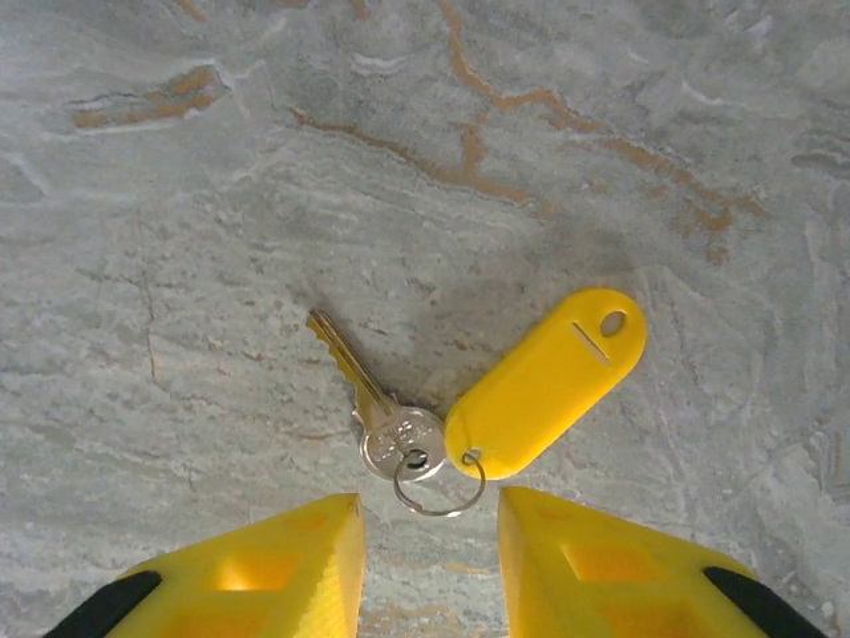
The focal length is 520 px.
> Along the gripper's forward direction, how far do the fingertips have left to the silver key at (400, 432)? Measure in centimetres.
Only counting the approach direction, the silver key at (400, 432) is forward of the fingertip plane by 1.8 centimetres.
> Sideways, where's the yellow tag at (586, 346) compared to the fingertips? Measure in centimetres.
With respect to the gripper tips, the lateral displacement of the yellow tag at (586, 346) is 3.1 centimetres right.
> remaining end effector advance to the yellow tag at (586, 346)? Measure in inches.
Counting only the direction the gripper points, the yellow tag at (586, 346) is ahead of the jaw tips by 0.8 inches.
